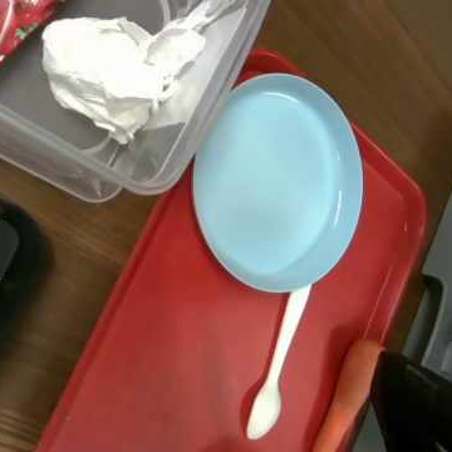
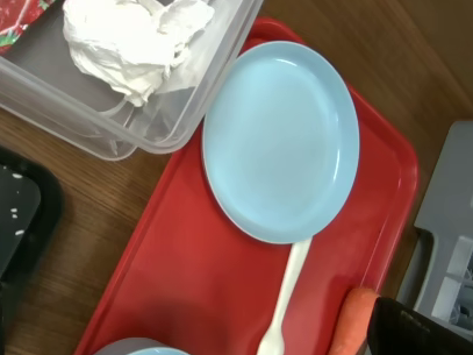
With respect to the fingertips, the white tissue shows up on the left side of the frame.
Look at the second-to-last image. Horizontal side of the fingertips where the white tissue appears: left
